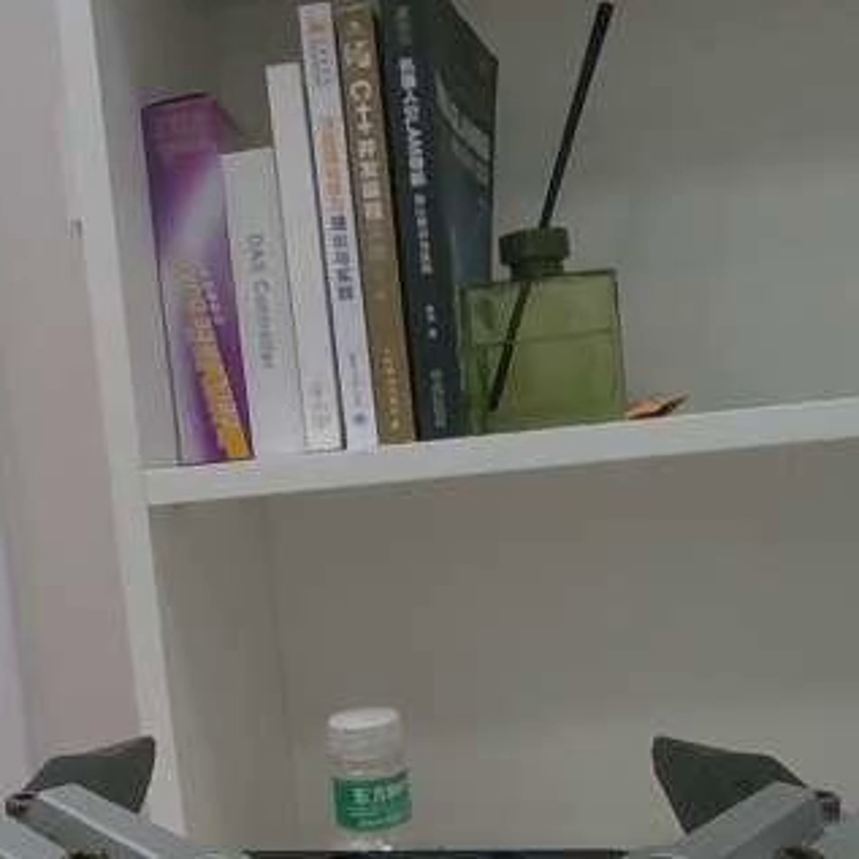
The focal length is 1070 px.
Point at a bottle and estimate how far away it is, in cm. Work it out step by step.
Location: (367, 749)
Edges: (334, 782), (407, 776)
Span in the image = sqrt((407 - 334)^2 + (782 - 776)^2) = 73 px
Actual span: about 3.8 cm
Depth = focal length * actual span / span in the image = 1070 * 3.8 / 73 = 55.7 cm
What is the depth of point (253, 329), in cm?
58.7
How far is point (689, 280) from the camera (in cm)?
72.0
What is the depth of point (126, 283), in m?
0.546
